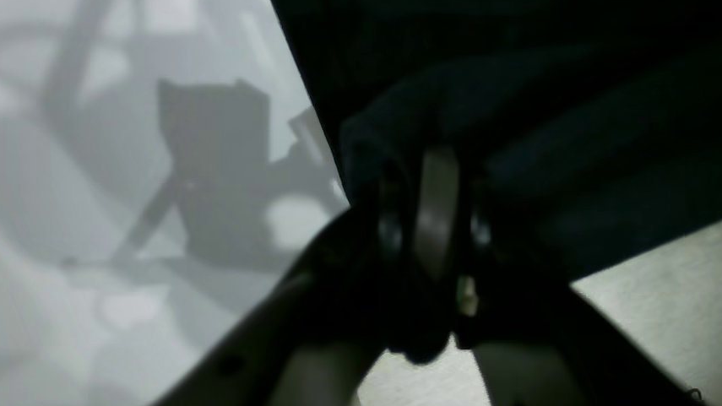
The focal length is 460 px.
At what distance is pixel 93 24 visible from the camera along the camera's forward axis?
0.183m

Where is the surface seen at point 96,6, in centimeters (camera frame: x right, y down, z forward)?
(-9.3, -7.0, 18.1)

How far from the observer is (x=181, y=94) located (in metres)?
0.196

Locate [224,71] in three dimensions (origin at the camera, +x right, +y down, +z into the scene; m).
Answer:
(-0.053, -0.052, 0.194)

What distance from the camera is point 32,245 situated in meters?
0.215

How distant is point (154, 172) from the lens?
209mm

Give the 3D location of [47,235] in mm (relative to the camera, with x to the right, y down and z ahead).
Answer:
(-132, 14, 214)

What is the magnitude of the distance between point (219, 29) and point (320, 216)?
0.089m

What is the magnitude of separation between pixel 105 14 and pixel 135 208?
78 millimetres

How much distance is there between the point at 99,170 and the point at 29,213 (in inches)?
1.36

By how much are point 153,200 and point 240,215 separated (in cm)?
3.6

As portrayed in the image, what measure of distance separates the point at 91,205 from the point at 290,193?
0.268 feet

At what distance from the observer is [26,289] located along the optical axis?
224mm

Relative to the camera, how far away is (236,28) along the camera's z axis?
0.188 m

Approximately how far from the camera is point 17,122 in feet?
0.633

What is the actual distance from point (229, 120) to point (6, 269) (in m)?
0.117

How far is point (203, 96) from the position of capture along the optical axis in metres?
0.197

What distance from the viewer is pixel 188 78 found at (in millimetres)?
193
